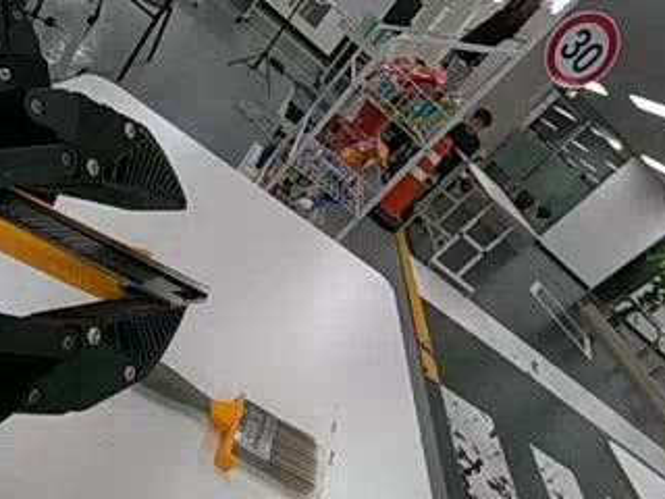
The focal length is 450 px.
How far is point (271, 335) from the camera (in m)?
0.502
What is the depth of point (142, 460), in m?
0.313
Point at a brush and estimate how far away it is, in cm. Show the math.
Position in the image: (262, 441)
Edge pixels: (216, 462), (247, 400)
Size in pixels = √((247 - 216)² + (462 - 400)²) = 69 px
Actual size ≈ 5.6 cm
Depth = focal length · actual size / size in pixels = 450 · 5.6 / 69 = 36.5 cm
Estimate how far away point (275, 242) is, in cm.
66.3
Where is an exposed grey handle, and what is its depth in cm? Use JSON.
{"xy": [165, 381], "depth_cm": 35.5}
